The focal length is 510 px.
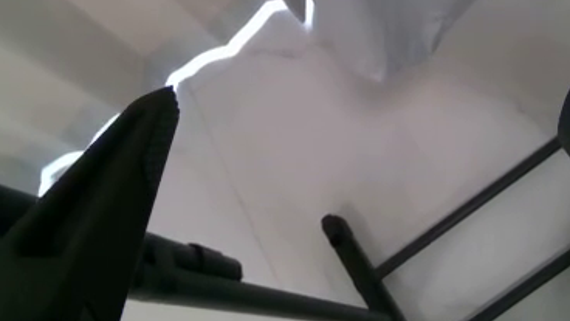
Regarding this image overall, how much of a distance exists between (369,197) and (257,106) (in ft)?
1.095

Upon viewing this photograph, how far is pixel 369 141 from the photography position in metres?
0.940

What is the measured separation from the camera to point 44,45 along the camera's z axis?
3.246 ft

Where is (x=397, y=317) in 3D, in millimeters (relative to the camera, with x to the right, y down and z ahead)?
(176, 243, 803)

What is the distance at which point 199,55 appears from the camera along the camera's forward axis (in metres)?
1.219

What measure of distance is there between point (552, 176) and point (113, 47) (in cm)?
88.8

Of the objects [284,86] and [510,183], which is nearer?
[510,183]

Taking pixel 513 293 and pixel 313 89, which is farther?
pixel 313 89

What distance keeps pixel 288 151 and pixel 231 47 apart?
12.84 inches

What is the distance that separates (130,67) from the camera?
1.137 m

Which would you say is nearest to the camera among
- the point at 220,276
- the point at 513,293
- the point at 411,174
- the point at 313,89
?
the point at 220,276

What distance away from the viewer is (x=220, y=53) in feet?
3.927

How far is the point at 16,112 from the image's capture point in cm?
114.3

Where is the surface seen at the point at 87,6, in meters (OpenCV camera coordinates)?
(-0.391, -0.306, 1.019)

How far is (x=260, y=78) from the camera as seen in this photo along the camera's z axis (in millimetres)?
1112

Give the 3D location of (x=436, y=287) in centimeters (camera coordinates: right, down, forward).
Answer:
(23.9, 20.0, 80.4)

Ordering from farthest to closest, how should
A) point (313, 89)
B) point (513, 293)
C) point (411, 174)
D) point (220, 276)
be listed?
point (313, 89) → point (411, 174) → point (513, 293) → point (220, 276)

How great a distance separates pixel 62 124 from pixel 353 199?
28.72 inches

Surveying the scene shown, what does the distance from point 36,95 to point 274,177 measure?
0.557 m

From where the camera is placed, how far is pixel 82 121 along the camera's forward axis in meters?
1.228

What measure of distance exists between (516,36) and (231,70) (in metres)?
0.611

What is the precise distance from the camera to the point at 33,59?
40.44 inches

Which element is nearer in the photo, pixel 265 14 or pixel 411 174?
pixel 411 174
